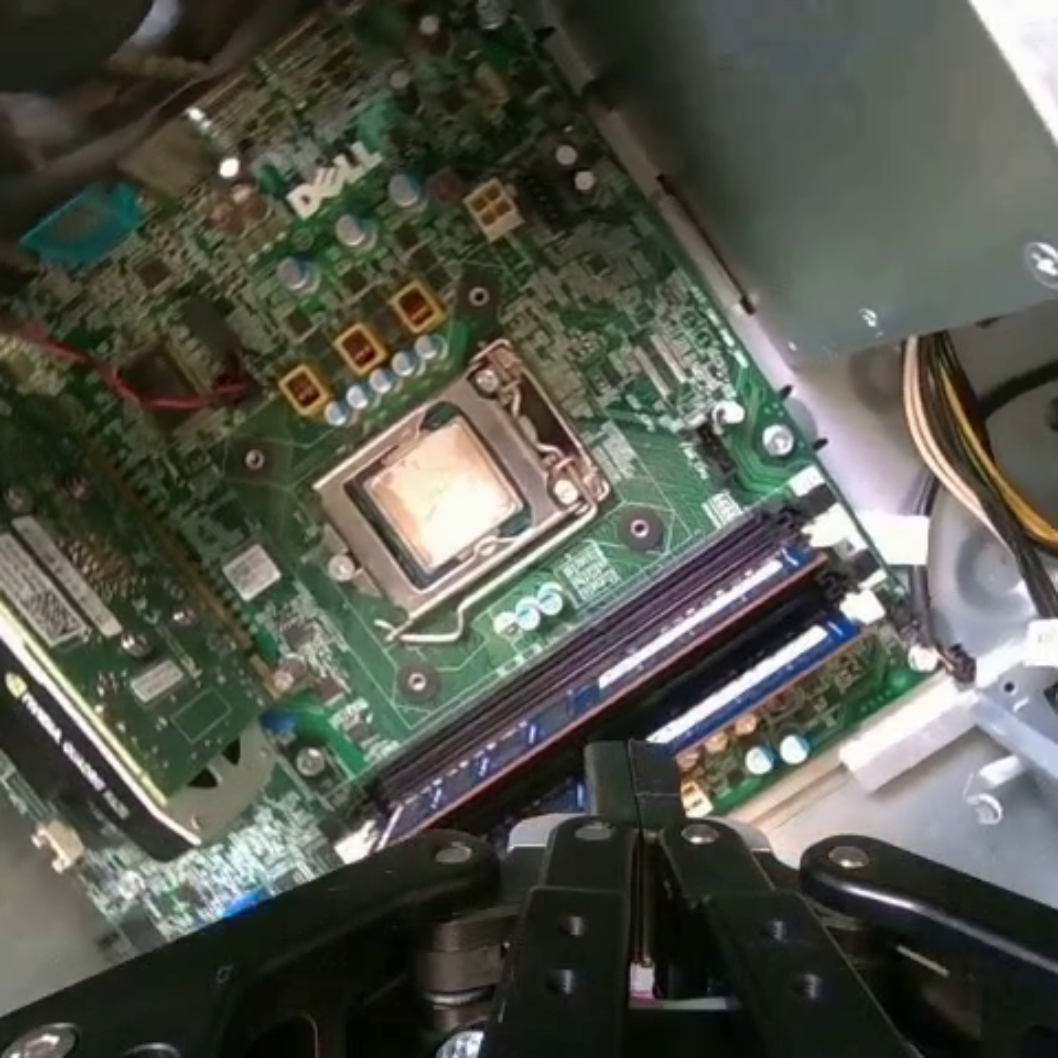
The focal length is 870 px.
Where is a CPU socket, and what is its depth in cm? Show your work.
Pixel: (452, 501)
Opposite edges: (368, 573), (563, 418)
Size in the image = √((563 − 368)² + (573 − 418)²) = 249 px
Physical size ≈ 6.7 cm
Depth = focal length × physical size / size in the image = 870 × 6.7 / 249 = 23.4 cm
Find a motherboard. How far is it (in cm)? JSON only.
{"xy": [344, 461], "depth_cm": 23.1}
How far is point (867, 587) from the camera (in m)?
0.236
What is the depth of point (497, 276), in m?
0.227
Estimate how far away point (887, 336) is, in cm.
16.2
